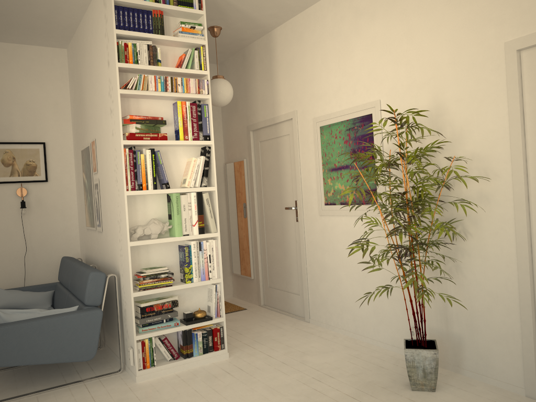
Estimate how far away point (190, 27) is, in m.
3.604
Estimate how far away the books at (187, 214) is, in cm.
360.0
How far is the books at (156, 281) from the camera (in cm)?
345.6
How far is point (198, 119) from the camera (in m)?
3.627
